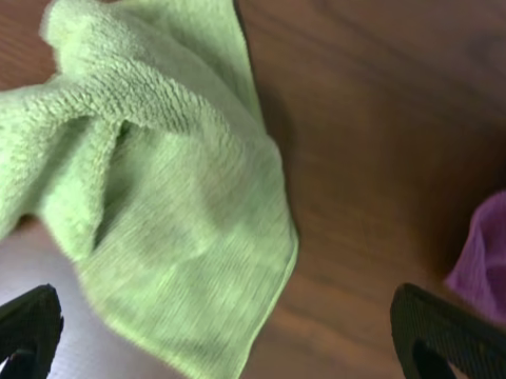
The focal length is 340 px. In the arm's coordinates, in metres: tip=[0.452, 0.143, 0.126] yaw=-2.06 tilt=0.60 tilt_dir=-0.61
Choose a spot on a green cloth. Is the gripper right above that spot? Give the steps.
Green cloth: pixel (123, 151)
Where the gripper would land: (204, 274)
Gap right in the image: about -0.052 m
Gap up in the image: about 0.077 m
Image right, in the arm's axes = (cos(yaw), sin(yaw)) = (cos(-2.06), sin(-2.06)) = (-0.470, -0.883)
Image up, in the arm's axes = (-sin(yaw), cos(yaw)) = (0.883, -0.470)
Move = gap right * image right + gap up * image up = -0.052 * (-0.470, -0.883) + 0.077 * (0.883, -0.470) = (0.092, 0.010) m
Target = tip + move = (0.452, 0.143) + (0.092, 0.010) = (0.544, 0.153) m
Length of the move = sqrt(0.092^2 + 0.010^2) = 0.093 m
Lined up (within 0.02 m)? 0.093 >= 0.02, so no
